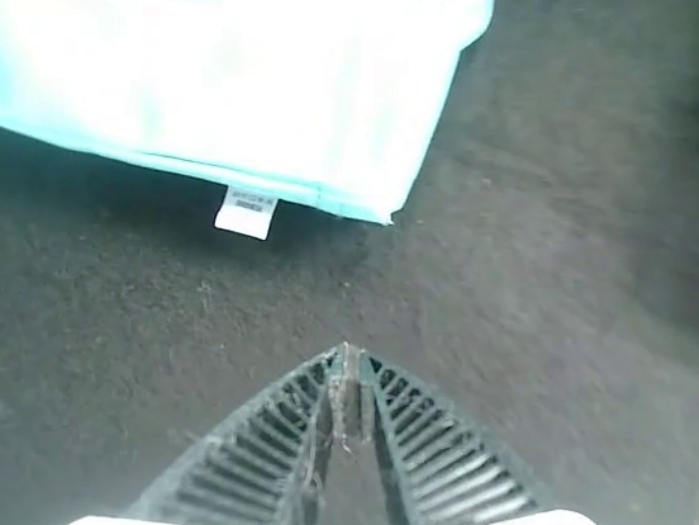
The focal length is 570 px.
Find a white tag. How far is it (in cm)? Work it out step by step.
Location: (250, 213)
Edges: (221, 206), (271, 220)
Apparent size = √((271 - 221)² + (220 - 206)²) = 52 px
Actual size ≈ 1.6 cm
Distance = focal length × actual size / apparent size = 570 × 1.6 / 52 = 17.5 cm
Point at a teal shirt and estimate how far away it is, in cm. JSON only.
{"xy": [232, 66], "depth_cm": 16.6}
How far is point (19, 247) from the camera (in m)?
0.168
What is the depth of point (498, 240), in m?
0.180
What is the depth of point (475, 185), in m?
0.180
